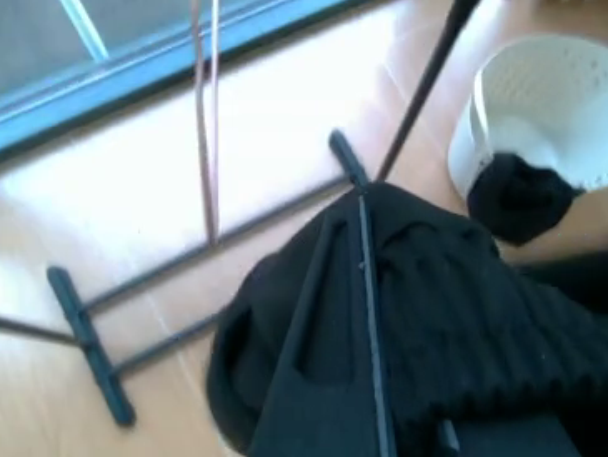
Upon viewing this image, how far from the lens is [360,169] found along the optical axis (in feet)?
4.323

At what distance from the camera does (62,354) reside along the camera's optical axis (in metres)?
1.214

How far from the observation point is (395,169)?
1343 mm

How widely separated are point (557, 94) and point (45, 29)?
3.689 ft

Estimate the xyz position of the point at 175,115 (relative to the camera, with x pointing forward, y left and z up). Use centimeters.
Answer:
(130.3, 29.4, 26.1)

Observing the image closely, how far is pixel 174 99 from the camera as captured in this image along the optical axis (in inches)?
51.95

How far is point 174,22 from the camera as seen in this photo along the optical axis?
4.186 feet

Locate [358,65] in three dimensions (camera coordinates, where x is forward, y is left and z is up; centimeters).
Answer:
(137.2, -14.1, 40.6)

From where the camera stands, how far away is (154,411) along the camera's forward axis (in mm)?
1189

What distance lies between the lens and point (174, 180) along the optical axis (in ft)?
4.190

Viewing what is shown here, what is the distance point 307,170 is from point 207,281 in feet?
1.137

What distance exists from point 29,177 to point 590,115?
127.2cm

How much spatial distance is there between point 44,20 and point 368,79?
28.33 inches

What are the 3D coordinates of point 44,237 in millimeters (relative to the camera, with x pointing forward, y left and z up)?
(1227, 560, -21)

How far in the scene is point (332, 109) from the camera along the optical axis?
1.346 m

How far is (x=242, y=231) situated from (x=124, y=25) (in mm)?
506

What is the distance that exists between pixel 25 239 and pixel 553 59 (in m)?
1.225

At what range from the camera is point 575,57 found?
1.171 metres
